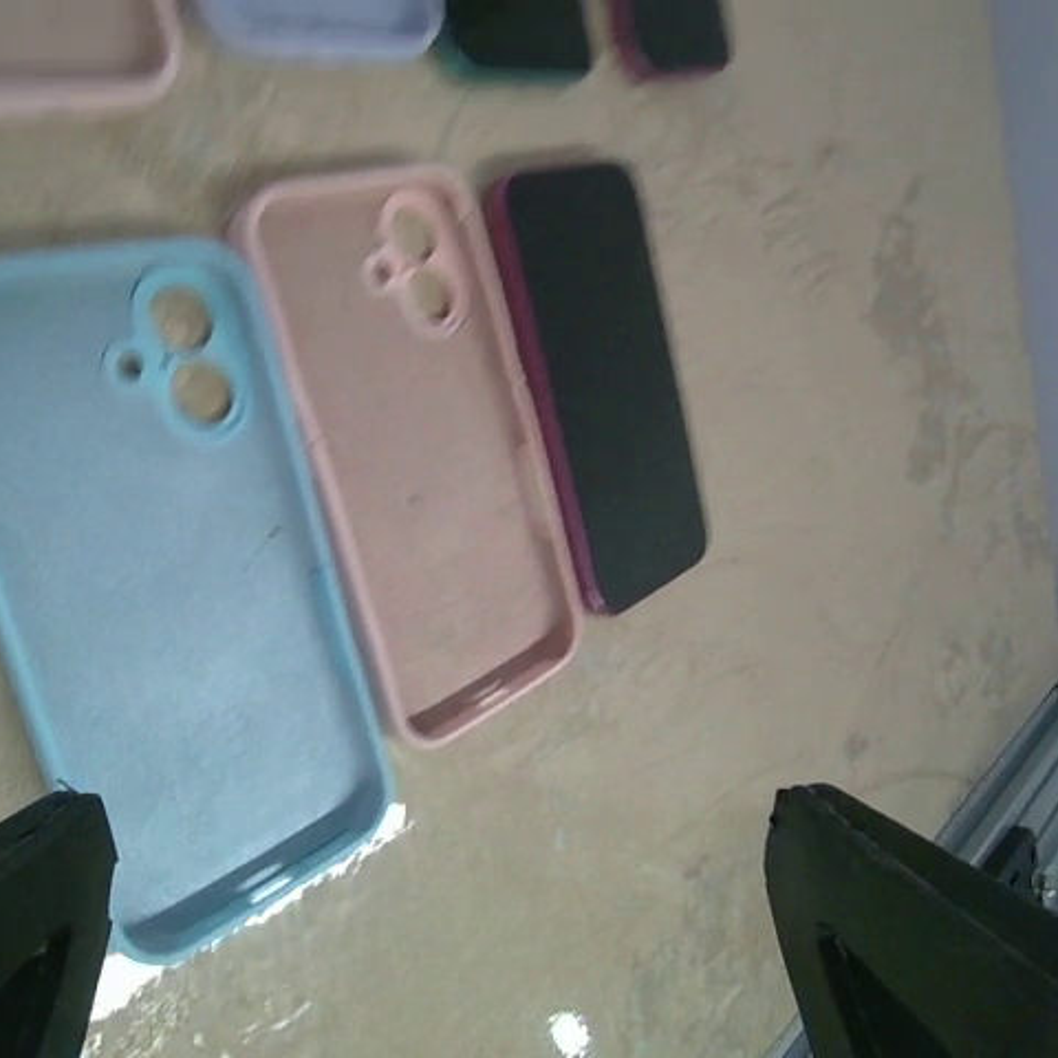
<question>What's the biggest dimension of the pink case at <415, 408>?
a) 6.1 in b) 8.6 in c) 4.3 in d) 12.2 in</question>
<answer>a) 6.1 in</answer>
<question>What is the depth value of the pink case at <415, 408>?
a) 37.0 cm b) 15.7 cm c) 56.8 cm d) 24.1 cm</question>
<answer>d) 24.1 cm</answer>
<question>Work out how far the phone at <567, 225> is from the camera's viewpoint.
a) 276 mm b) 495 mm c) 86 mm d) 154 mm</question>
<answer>a) 276 mm</answer>
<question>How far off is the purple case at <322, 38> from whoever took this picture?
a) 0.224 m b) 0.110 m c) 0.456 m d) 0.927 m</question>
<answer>a) 0.224 m</answer>
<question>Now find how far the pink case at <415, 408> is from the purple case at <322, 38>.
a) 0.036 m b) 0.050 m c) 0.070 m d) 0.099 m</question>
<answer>d) 0.099 m</answer>
